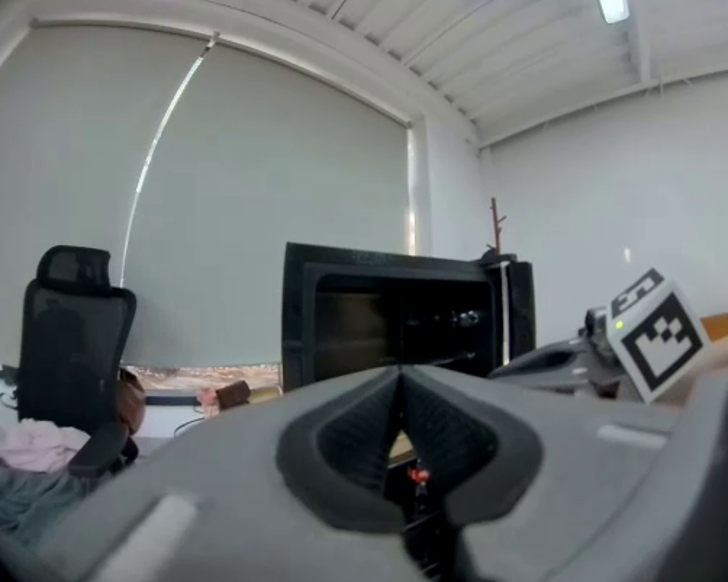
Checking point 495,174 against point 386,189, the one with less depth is point 386,189.
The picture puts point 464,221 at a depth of 1.7 m.
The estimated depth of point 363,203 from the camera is 1.4 m.
